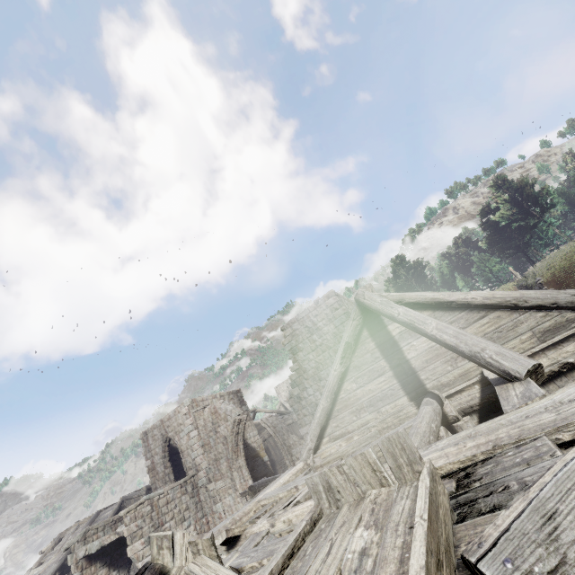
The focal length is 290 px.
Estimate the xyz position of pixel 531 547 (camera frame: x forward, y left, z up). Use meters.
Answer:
(1.12, -0.95, -1.01)

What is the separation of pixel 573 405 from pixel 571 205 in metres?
69.1

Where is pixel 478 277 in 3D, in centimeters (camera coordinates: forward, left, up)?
(5141, -3414, 185)

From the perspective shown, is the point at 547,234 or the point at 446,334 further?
the point at 547,234

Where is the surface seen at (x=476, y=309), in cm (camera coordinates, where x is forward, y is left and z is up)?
(718, -472, -55)

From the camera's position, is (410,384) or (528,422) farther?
(410,384)

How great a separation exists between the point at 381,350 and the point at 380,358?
21cm

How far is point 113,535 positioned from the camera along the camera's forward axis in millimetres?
15070

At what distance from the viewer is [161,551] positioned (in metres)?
2.57

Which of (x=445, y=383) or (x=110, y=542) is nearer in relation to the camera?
(x=445, y=383)

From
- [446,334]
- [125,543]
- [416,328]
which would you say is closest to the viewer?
[446,334]

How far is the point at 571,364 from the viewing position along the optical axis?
621cm

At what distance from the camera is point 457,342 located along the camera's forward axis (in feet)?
17.0

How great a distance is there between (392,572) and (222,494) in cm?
2134

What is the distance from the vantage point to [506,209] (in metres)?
38.8

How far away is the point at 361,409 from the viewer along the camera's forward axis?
834 cm

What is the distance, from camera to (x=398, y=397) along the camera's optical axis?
25.8 feet

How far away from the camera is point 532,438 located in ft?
7.22

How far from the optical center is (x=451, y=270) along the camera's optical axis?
5859 cm

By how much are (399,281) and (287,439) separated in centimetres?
4433

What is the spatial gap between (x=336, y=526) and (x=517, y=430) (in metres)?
1.74

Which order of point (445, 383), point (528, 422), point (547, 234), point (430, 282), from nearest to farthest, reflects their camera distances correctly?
point (528, 422) < point (445, 383) < point (547, 234) < point (430, 282)

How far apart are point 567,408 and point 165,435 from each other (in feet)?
78.7
